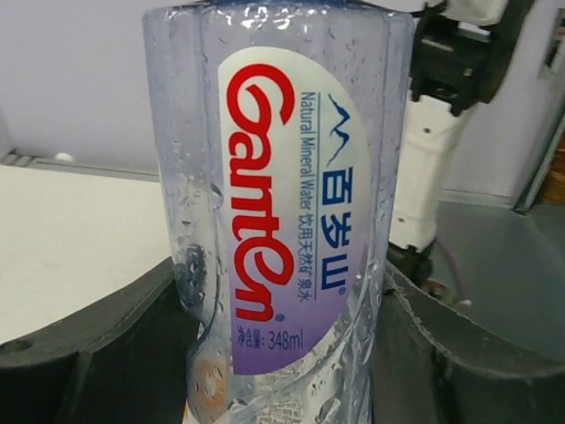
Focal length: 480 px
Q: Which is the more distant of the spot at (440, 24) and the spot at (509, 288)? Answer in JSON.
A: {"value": "spot at (509, 288)"}
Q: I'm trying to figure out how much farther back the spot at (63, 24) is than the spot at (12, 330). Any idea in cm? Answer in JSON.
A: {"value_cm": 17}
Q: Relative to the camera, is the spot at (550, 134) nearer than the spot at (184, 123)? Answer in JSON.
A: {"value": false}
